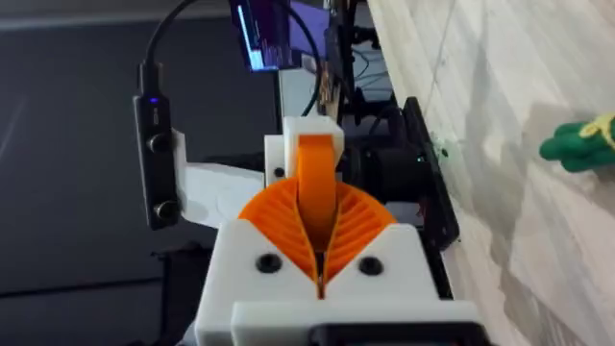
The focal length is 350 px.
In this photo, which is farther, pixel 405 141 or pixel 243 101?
pixel 243 101

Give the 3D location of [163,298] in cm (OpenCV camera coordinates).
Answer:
(-77.8, 68.8, 184.8)

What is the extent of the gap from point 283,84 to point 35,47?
2119mm

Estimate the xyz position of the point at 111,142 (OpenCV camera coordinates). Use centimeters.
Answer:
(-140.3, -17.6, 246.6)

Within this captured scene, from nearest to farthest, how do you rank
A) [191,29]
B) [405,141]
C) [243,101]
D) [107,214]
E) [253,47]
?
[405,141], [253,47], [107,214], [243,101], [191,29]

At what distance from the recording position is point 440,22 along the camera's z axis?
381 millimetres

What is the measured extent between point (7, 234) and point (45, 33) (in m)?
1.732

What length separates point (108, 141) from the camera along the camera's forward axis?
2470mm

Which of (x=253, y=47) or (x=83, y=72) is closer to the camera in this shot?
(x=253, y=47)

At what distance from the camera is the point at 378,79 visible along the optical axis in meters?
2.419

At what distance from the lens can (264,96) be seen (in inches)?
101.30

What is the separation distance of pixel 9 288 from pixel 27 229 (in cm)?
35.6

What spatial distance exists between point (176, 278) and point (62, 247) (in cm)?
86.5

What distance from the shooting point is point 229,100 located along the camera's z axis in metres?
2.562

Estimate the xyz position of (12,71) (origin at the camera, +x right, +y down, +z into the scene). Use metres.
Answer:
(-2.340, -0.752, 2.740)

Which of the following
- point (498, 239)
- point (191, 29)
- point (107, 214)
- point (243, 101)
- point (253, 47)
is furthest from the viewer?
point (191, 29)

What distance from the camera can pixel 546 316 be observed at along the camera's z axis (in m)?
0.254

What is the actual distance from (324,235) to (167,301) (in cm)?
194.6

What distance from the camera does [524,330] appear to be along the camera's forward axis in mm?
280

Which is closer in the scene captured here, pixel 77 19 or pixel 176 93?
pixel 176 93

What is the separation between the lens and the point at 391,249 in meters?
0.145

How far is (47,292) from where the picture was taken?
2042mm

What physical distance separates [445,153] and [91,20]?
350.0 cm
